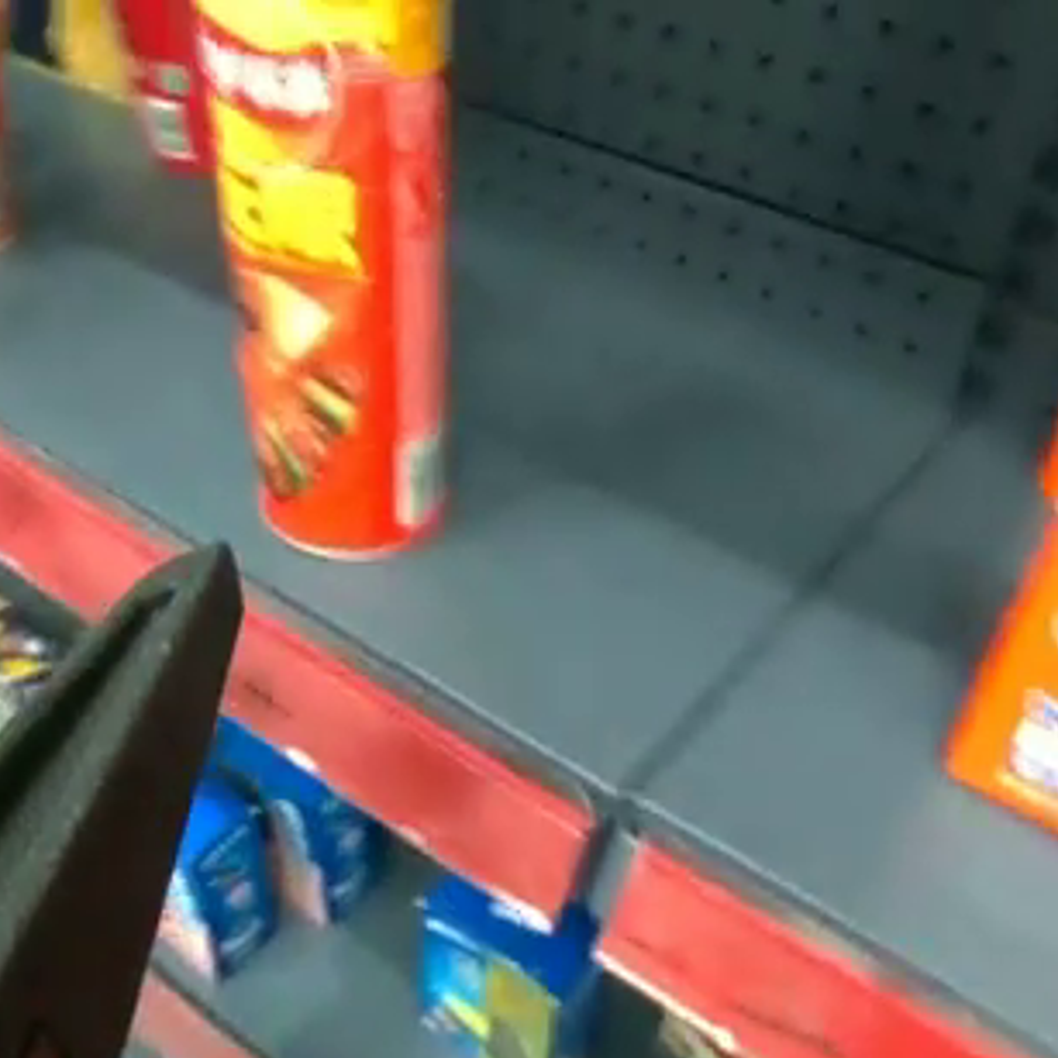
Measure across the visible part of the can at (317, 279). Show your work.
Physical span: about 6.5 cm
Endpoints: (232, 279), (446, 279)
Span in the image = 446 - 232 = 214 px
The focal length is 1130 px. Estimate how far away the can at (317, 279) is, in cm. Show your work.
Depth = focal length * physical span / span in the image = 1130 * 6.5 / 214 = 34.3 cm
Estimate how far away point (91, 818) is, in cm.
8.6
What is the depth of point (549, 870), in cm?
33.7
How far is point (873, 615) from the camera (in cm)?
39.7
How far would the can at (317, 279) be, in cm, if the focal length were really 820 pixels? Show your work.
Depth = focal length * physical span / span in the image = 820 * 6.5 / 214 = 24.9 cm
